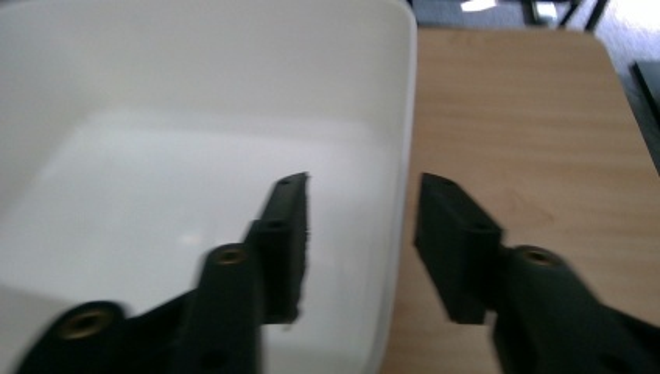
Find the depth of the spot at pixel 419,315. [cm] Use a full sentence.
The camera sees the spot at pixel 419,315 at a depth of 17.2 centimetres.

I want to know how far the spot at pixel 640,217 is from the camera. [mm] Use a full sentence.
The distance from the camera to the spot at pixel 640,217 is 185 millimetres.

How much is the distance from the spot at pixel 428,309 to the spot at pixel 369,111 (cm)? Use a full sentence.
The spot at pixel 369,111 lies at a distance from the spot at pixel 428,309 of about 13.1 centimetres.

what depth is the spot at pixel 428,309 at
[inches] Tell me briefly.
The spot at pixel 428,309 sits 6.8 inches from the camera.

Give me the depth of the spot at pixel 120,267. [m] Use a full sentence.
The spot at pixel 120,267 has a depth from the camera of 0.206 metres.

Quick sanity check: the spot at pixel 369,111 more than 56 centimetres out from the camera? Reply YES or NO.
NO

